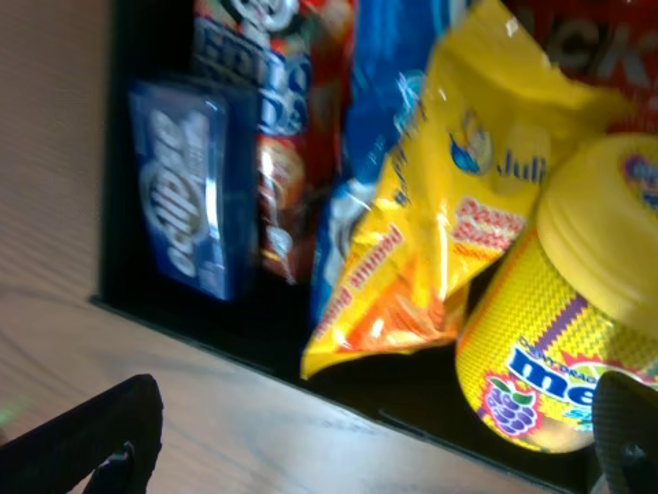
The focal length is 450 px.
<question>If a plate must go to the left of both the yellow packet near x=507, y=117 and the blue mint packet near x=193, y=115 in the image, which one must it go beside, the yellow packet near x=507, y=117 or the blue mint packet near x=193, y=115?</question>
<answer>the blue mint packet</answer>
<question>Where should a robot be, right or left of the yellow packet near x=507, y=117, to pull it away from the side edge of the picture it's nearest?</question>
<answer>left</answer>
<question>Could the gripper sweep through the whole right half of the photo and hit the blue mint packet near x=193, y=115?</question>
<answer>no</answer>
